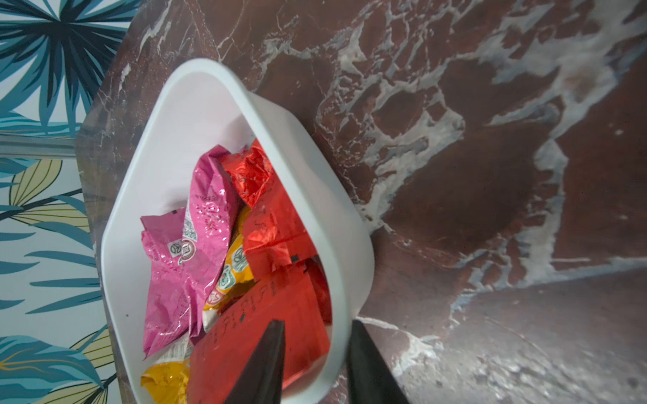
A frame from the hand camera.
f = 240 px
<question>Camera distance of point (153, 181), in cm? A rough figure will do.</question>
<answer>Approx. 17 centimetres</answer>
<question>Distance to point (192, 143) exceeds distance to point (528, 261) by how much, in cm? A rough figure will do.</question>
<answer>Approx. 5 centimetres</answer>
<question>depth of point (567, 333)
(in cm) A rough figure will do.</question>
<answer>Approx. 10 centimetres</answer>
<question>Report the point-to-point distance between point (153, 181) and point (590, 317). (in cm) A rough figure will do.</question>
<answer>Approx. 25 centimetres</answer>
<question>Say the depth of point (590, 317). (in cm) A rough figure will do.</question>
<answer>Approx. 10 centimetres</answer>
